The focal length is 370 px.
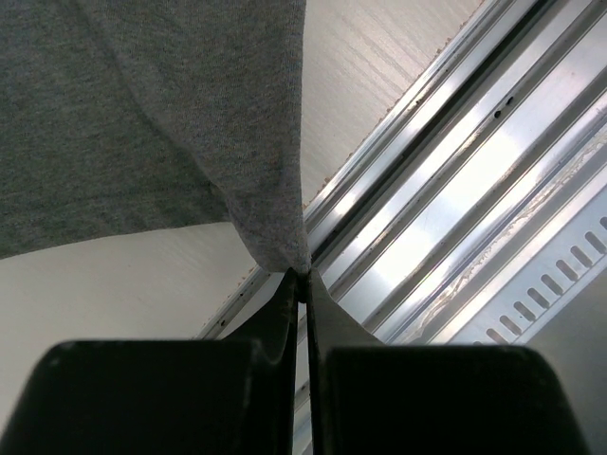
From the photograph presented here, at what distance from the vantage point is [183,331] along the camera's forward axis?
0.672 feet

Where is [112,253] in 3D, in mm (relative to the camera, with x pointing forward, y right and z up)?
(192, -102, -10)

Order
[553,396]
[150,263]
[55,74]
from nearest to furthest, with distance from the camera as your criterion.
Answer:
[553,396] < [55,74] < [150,263]

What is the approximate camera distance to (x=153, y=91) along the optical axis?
0.161m

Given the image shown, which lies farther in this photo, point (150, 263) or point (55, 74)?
point (150, 263)

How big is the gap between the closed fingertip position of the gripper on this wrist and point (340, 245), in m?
0.060

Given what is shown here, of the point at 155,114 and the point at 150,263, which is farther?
the point at 150,263

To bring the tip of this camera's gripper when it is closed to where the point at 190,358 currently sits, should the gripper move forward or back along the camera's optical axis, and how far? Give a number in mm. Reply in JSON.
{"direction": "back", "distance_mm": 117}

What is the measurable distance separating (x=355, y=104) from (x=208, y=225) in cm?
9.8

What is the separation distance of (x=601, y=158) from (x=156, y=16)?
238 mm

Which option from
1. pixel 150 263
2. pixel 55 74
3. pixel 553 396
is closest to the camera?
pixel 553 396

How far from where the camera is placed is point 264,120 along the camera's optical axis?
16.4 cm

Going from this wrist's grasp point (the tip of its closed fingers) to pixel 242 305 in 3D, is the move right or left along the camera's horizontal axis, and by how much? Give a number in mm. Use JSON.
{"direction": "left", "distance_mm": 34}

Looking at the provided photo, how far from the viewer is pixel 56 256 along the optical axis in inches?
7.51

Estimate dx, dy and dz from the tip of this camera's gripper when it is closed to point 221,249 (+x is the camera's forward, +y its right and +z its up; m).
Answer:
(0.046, -0.043, 0.010)

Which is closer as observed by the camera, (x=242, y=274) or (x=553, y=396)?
(x=553, y=396)

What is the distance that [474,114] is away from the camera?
0.617ft

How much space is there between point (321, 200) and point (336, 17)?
0.089 metres

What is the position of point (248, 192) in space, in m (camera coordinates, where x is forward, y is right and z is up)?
(0.166, -0.026, 0.019)

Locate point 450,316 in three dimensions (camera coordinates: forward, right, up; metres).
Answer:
(0.216, 0.087, -0.048)

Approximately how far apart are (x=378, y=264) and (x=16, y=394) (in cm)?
22.0

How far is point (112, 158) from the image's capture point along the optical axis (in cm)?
17.1

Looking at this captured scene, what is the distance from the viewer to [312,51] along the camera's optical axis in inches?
6.90

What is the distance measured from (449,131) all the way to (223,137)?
11.6 centimetres

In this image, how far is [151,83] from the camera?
0.160 metres

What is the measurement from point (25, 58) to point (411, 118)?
7.10 inches

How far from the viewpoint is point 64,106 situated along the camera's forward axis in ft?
0.533
